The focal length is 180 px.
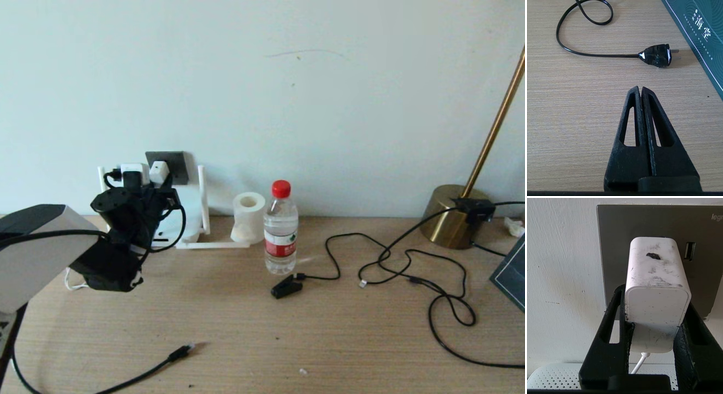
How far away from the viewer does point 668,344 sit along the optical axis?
0.107 metres

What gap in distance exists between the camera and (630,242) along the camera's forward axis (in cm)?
11.9

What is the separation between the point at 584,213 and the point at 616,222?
2.8 cm

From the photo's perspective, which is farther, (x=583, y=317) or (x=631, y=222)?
(x=583, y=317)

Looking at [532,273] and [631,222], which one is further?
[532,273]

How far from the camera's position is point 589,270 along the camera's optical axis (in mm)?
154

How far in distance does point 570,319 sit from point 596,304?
0.117ft

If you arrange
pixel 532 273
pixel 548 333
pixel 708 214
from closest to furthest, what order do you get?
pixel 708 214, pixel 532 273, pixel 548 333

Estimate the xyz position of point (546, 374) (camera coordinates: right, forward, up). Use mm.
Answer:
(-87, 197, -87)

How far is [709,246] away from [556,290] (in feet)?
0.444

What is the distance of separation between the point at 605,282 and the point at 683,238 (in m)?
0.067

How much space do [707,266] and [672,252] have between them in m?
0.044

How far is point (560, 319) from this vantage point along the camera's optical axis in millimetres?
187

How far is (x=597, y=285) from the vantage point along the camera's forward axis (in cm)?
16.1

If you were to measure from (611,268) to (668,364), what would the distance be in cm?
13.2

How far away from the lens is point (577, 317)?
18.3 cm

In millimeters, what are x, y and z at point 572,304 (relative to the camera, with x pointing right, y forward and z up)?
(-51, 175, -8)

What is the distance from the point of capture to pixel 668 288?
0.081 m

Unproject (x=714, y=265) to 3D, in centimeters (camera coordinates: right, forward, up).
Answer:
(6.8, 13.0, 2.3)

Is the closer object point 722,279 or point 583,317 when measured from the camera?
point 722,279

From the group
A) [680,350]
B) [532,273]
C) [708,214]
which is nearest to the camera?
[680,350]

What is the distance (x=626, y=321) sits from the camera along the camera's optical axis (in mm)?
97

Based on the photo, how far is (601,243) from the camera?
0.129 m
